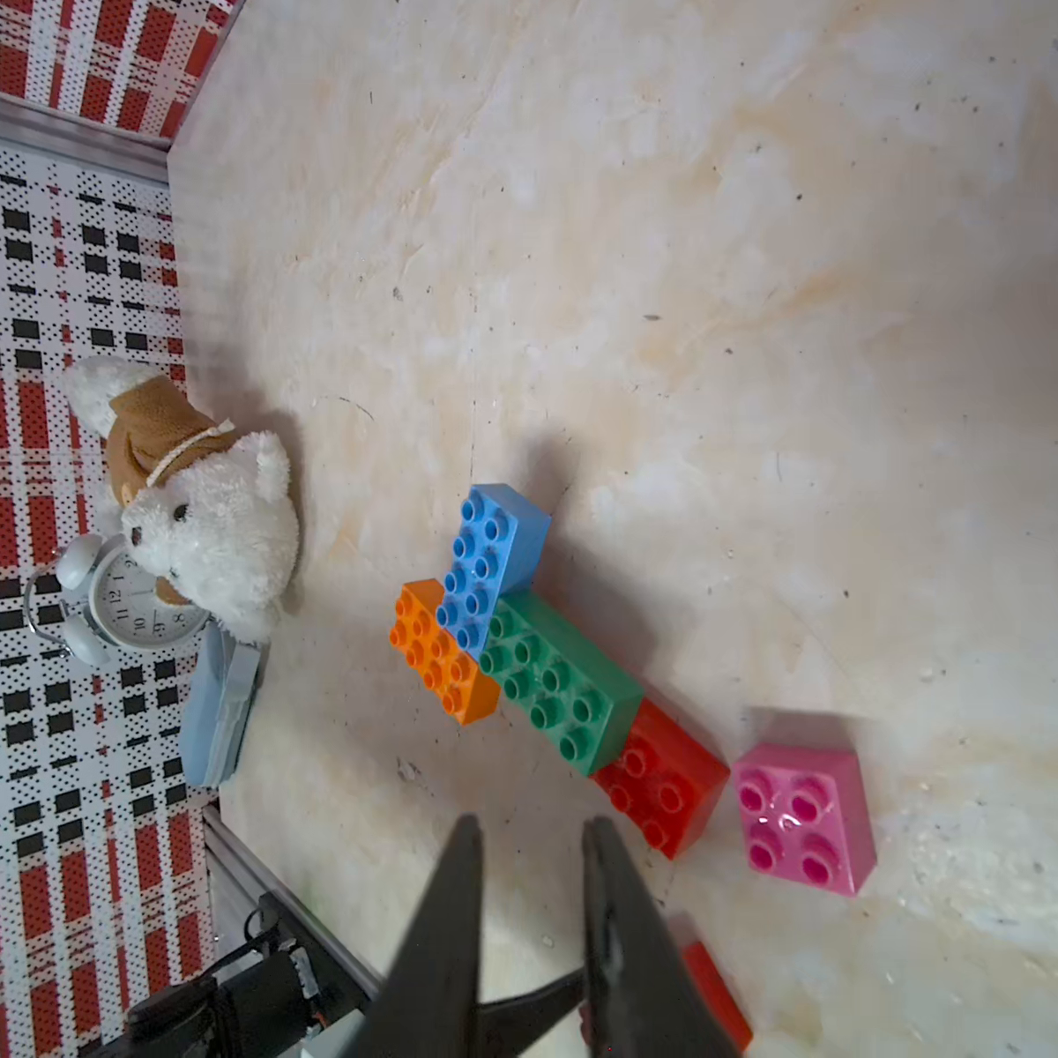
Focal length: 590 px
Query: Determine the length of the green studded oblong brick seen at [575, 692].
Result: approximately 6.7 centimetres
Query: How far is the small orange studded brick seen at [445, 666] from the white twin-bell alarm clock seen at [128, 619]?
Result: approximately 44.0 centimetres
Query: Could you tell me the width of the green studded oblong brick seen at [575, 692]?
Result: approximately 3.5 centimetres
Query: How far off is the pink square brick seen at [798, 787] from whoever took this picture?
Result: approximately 17.3 centimetres
